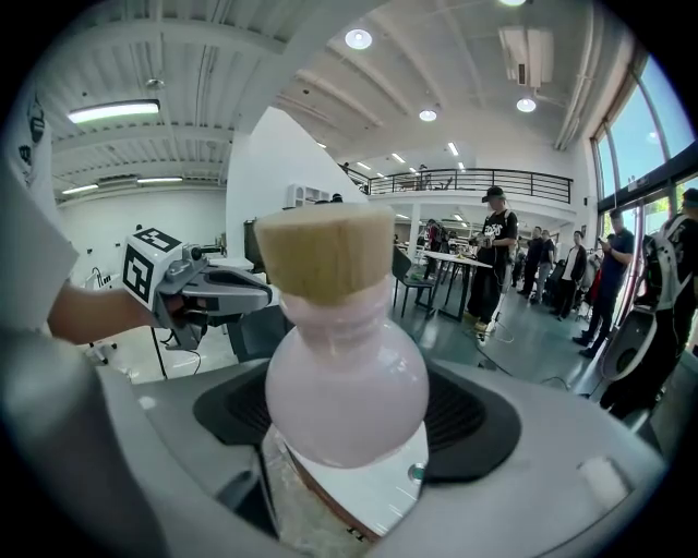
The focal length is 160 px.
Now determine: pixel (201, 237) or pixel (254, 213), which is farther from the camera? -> Pixel (201, 237) is further away.
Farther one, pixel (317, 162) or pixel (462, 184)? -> That would be pixel (462, 184).
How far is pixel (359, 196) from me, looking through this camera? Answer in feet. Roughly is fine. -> Its depth is about 15 feet.
